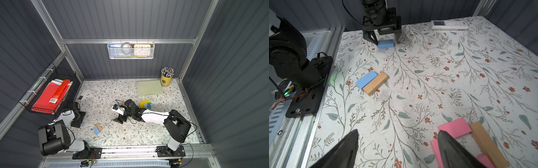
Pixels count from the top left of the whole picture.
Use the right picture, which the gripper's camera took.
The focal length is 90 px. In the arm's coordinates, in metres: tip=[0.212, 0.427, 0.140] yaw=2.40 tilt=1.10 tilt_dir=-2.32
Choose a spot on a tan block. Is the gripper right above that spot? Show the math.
Tan block: pixel (484, 142)
Going straight down, the gripper lands at: (399, 146)
Error right in the image ≈ 0.171 m
Error up in the image ≈ 0.006 m
Image right, in the arm's axes = (cos(yaw), sin(yaw)) = (cos(2.40), sin(2.40)) = (-0.737, 0.675)
Image up, in the arm's axes = (-sin(yaw), cos(yaw)) = (-0.675, -0.737)
Move = error right × image right + error up × image up = 0.171 × (-0.737, 0.675) + 0.006 × (-0.675, -0.737) = (-0.130, 0.111) m
Target = tip + move = (0.212, 0.427) + (-0.130, 0.111) = (0.082, 0.538) m
Distance to move = √((-0.130)² + 0.111²) = 0.171 m
Lined up (within 0.02 m)? 0.171 ≥ 0.02, so no
